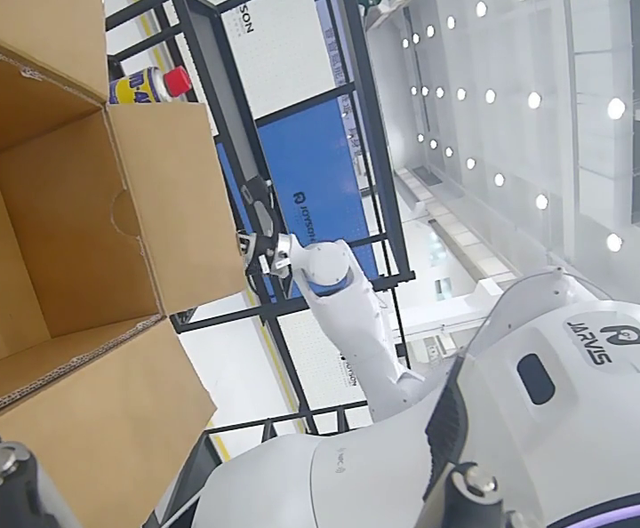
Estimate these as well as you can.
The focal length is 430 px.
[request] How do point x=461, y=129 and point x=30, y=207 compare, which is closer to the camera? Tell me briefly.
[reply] Point x=30, y=207 is in front.
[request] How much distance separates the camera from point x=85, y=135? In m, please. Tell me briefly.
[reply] Depth: 0.43 metres.
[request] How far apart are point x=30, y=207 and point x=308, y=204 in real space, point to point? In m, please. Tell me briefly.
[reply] About 2.96 metres, straight-line.
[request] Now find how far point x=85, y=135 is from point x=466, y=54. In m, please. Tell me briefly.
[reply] ~6.52 metres
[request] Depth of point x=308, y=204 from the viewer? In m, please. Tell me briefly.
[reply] Somewhere near 3.37 metres.
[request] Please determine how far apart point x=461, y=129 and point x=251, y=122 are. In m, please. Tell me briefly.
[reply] Somewhere around 5.75 metres.
